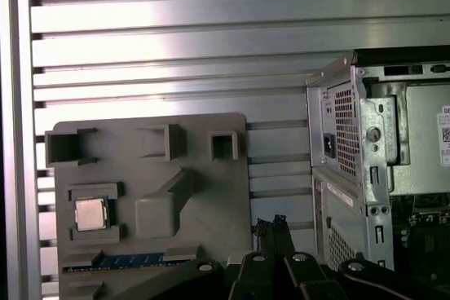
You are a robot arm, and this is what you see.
open gripper how much for the cpu near [92, 214]? [mm] Use a full sentence.
A grasp on the cpu near [92, 214] requires a jaw opening of about 34 mm.
What's the distance from my viewpoint to the cpu near [92, 214]? [mm] Use a full sentence.
The cpu near [92, 214] sits 349 mm from the camera.
how far the memory stick near [116, 262] from the cpu near [92, 214]
[mm] Use a full sentence.
Measured point to point, the memory stick near [116, 262] and the cpu near [92, 214] are 58 mm apart.
